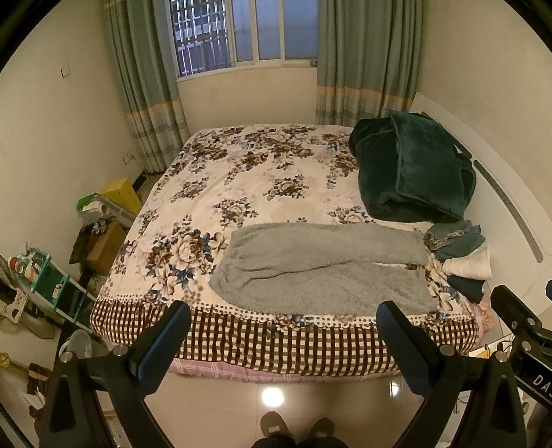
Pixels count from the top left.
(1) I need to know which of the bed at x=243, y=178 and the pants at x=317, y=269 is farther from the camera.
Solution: bed
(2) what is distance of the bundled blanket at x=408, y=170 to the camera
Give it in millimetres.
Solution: 863
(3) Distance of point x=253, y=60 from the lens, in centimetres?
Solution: 166.5
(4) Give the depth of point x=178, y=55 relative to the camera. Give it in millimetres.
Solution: 1617
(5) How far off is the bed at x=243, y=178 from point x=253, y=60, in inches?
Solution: 51.4
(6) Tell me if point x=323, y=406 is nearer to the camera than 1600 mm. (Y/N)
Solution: Y
